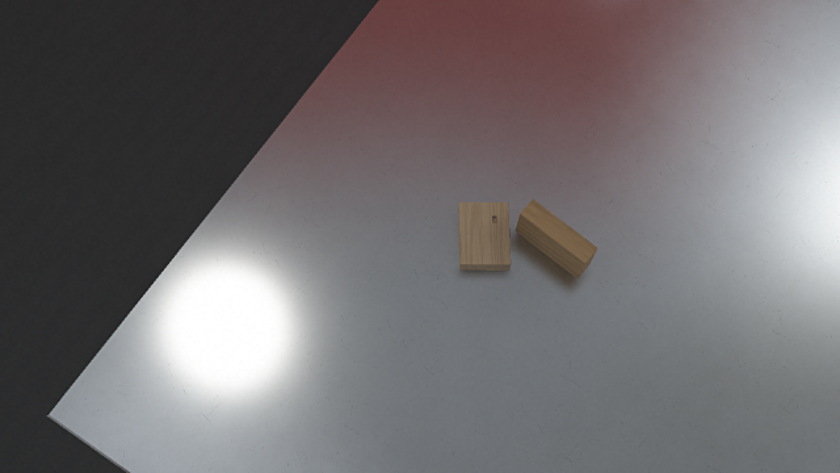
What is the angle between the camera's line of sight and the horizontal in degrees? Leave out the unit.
68
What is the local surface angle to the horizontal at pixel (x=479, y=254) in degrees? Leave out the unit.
0
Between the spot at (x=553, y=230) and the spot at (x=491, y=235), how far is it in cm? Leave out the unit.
6
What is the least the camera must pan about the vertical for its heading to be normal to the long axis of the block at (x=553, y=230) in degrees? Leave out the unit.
41
